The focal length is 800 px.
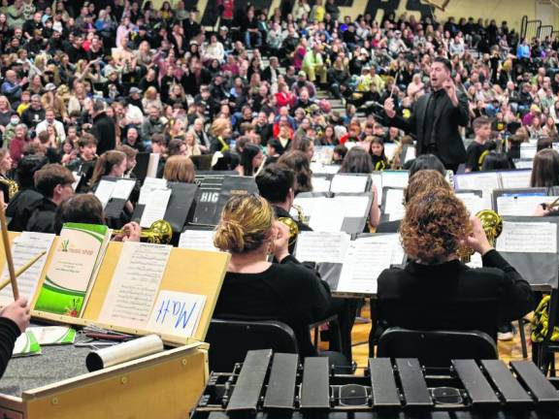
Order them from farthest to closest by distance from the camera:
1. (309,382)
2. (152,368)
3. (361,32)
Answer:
(361,32), (152,368), (309,382)

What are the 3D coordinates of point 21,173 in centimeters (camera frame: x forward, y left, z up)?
(609, 196, 28)

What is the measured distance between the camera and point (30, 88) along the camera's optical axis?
13523mm

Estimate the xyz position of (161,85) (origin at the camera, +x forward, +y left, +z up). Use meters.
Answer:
(16.38, 2.42, 2.54)

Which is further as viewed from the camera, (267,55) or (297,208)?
(267,55)

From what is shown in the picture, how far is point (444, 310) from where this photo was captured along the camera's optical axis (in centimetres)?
301

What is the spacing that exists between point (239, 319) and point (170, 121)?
1041 centimetres

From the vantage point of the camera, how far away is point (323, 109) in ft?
58.4

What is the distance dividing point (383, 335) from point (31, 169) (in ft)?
12.8

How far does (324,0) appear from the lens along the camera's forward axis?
25339 mm

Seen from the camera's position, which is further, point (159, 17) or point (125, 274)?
point (159, 17)

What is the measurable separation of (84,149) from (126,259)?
247 inches

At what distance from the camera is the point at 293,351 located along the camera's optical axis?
116 inches

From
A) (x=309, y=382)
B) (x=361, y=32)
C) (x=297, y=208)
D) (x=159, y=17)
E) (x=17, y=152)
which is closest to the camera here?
(x=309, y=382)

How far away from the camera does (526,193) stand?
16.5 feet

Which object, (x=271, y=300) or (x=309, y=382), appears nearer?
(x=309, y=382)

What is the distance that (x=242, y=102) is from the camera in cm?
1696

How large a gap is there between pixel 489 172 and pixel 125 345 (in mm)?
4330

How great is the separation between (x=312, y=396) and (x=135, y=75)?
1477 centimetres

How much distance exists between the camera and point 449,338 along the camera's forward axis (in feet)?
9.57

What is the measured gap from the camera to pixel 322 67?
2054 centimetres

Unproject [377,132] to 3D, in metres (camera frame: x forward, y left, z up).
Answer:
(12.71, -1.55, 1.23)

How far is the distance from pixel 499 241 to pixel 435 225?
1.41 meters
